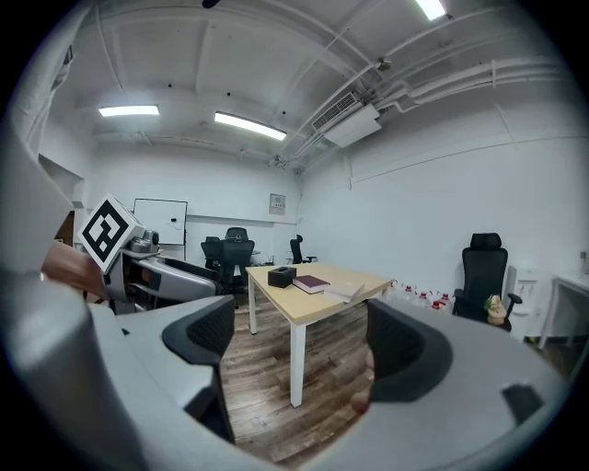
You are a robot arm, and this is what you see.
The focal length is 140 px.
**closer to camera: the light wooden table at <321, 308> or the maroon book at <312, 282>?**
The light wooden table

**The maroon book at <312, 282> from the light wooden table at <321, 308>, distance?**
~0.8 feet

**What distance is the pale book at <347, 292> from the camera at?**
~2.2 feet

